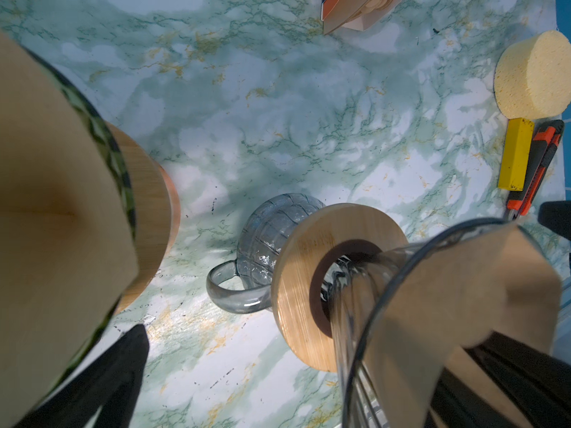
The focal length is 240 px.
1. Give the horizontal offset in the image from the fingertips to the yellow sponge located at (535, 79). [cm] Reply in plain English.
The arm's lateral step to align the jaws with the yellow sponge located at (535, 79) is 34.4 centimeters right.
